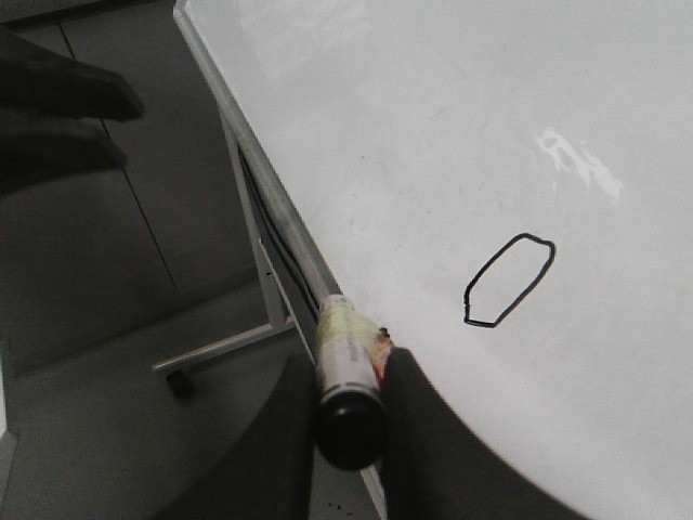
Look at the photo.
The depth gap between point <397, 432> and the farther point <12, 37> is nine centimetres.
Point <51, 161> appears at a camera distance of eighteen centimetres.
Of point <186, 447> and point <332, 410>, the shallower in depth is point <332, 410>.
